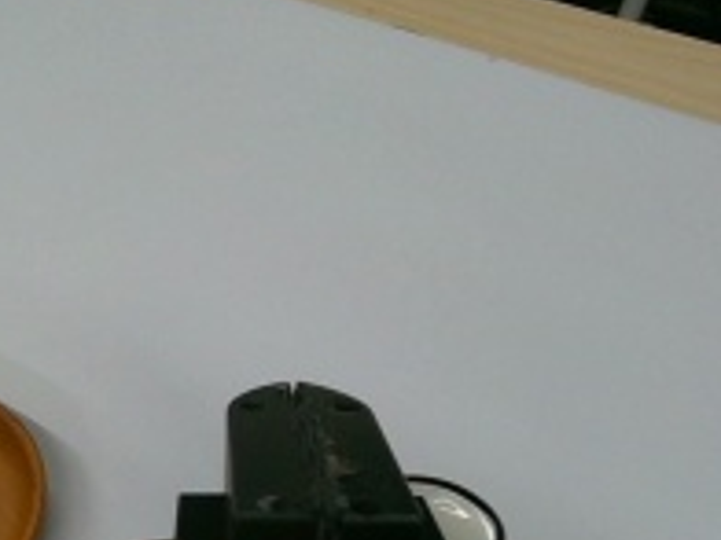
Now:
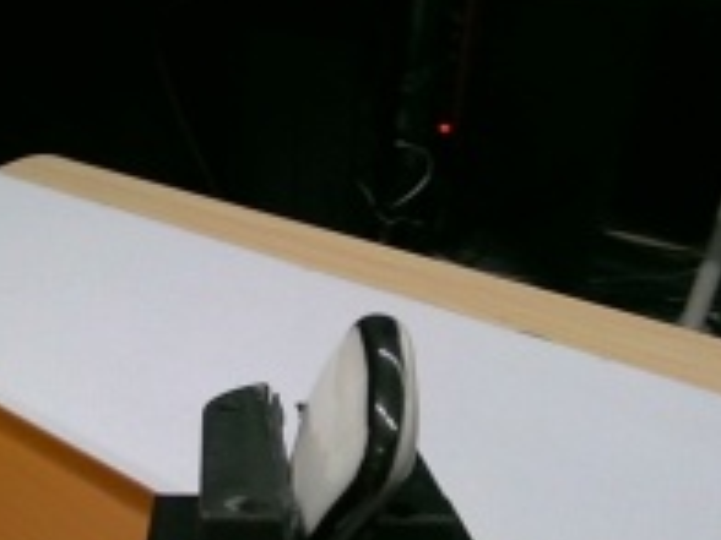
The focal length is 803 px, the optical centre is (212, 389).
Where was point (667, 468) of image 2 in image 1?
[560, 211]
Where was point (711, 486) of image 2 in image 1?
[616, 235]
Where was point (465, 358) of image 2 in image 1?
[302, 64]
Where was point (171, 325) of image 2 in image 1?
out of view
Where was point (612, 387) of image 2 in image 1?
[499, 98]
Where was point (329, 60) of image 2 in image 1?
out of view
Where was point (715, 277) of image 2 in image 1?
out of view
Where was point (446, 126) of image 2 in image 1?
out of view
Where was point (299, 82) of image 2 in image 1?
out of view
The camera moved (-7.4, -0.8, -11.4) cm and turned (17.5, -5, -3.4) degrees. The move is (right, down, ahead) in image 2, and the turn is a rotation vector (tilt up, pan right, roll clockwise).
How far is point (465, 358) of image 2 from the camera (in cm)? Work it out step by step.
Match in image 1: (302, 64)
Lens distortion: small
Corrected for the turn = (302, 64) rotated by (-17.5, 5, 3.4) degrees = (377, 330)
Disparity in x = 377 - 465 = -88 px
Pixels from centre = 377 - 212 = 165 px
Depth = (focal length * move right - pixels from centre * move ahead) / disparity = (803 * (-7.4) - 165 * (-11.4)) / (-88) = (-5942.2 - (-1881)) / (-88) = -4061.2 / (-88) = 46.1 cm
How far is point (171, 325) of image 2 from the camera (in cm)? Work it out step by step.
Match in image 1: out of view, so can't triangulate
Depth by eye: about 49.7 cm
